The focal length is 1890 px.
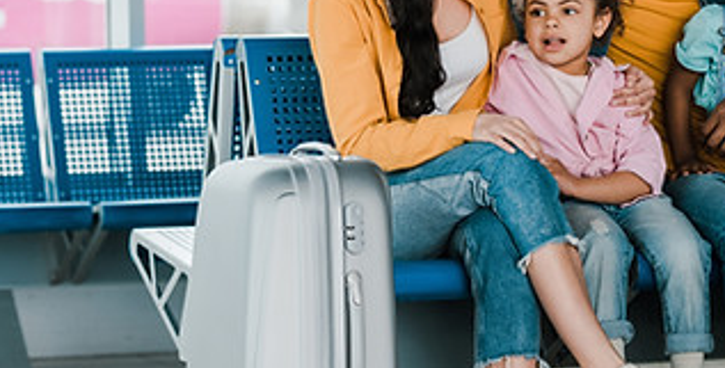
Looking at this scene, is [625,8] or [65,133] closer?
[625,8]

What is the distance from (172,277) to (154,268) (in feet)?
0.68

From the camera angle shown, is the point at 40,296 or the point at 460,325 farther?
the point at 40,296

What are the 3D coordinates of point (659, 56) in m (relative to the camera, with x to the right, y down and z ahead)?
(0.67, -0.29, 4.23)

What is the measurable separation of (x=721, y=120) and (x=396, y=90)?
74 centimetres

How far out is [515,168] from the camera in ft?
11.4

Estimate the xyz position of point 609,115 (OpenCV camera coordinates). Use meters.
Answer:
(0.51, -0.14, 3.86)

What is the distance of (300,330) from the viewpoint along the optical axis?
3228 millimetres

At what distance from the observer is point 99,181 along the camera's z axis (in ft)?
21.1

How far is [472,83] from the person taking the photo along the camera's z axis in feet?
12.8

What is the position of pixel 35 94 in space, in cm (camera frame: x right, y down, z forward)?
(-117, -32, 683)

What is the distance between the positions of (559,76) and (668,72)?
0.44 metres

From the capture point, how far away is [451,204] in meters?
3.57

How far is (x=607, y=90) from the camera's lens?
12.7 ft

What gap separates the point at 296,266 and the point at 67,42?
3.90 meters

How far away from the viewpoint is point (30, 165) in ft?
21.1

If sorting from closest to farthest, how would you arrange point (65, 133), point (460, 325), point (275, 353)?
1. point (275, 353)
2. point (460, 325)
3. point (65, 133)

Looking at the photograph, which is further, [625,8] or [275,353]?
[625,8]

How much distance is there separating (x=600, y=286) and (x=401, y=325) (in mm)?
415

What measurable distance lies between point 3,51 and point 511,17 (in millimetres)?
2860

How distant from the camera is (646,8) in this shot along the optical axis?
4238 millimetres

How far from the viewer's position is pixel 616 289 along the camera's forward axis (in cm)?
361

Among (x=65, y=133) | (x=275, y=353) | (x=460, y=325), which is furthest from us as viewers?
(x=65, y=133)
